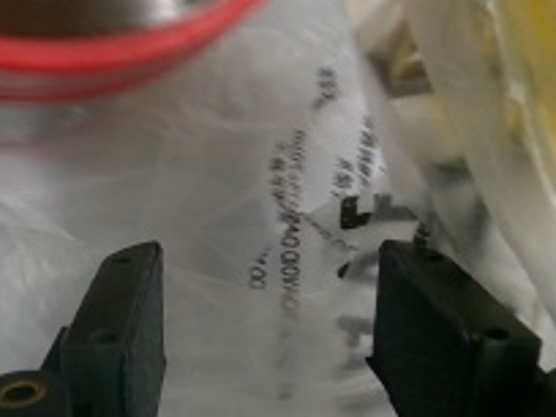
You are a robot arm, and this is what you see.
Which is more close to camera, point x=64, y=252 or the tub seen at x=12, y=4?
That's the tub seen at x=12, y=4.
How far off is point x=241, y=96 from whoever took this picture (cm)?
It's roughly 13 cm from the lens.
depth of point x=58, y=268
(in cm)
It's about 10 cm away.
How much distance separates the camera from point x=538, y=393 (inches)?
I'd say 3 in.
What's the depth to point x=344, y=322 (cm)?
Roughly 13 cm from the viewpoint.
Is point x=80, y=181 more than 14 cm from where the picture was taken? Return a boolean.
False
